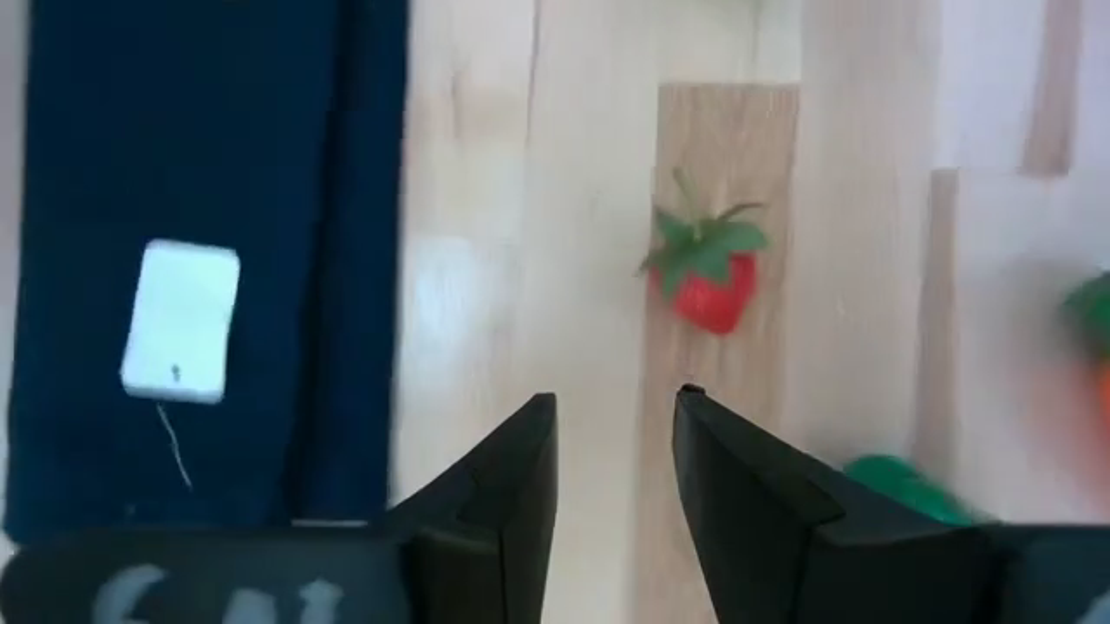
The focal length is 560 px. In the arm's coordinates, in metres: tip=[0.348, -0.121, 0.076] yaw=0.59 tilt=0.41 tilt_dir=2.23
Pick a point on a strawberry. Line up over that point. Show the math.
Strawberry: pixel (699, 267)
Going straight down, the gripper lands at: (598, 388)
Gap right in the image: about 0.029 m
Gap up in the image: about 0.036 m
Image right, in the arm's axes = (cos(yaw), sin(yaw)) = (cos(0.59), sin(0.59)) = (0.831, 0.556)
Image up, in the arm's axes = (-sin(yaw), cos(yaw)) = (-0.556, 0.831)
Move = gap right * image right + gap up * image up = 0.029 * (0.831, 0.556) + 0.036 * (-0.556, 0.831) = (0.004, 0.046) m
Goal = tip + move = (0.348, -0.121) + (0.004, 0.046) = (0.352, -0.075) m
Length of the move = sqrt(0.004^2 + 0.046^2) = 0.046 m
Lined up to begin with (within 0.02 m)? 0.046 >= 0.02, so no
